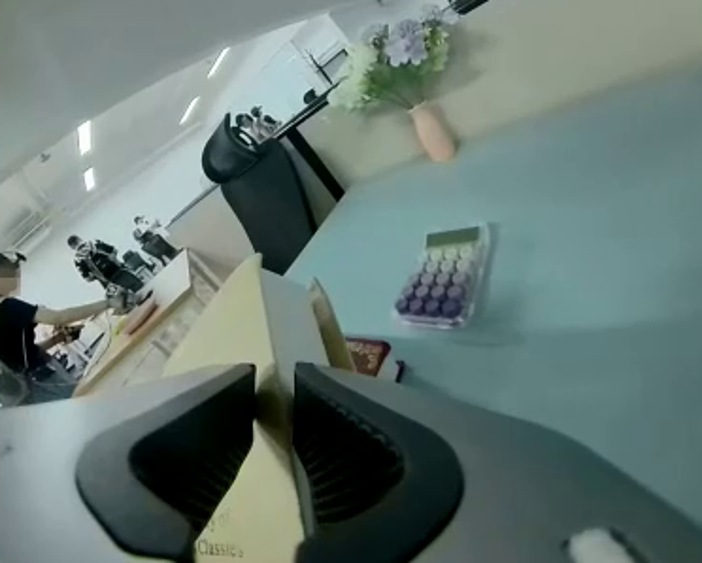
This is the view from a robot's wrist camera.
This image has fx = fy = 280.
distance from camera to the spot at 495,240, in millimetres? 365 millimetres.
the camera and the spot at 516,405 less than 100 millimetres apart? No.
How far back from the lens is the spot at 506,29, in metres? 0.380 metres.
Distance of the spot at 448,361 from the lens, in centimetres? 29.3 centimetres.
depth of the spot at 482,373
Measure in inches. 10.5 inches.
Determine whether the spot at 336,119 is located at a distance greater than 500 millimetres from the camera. Yes.
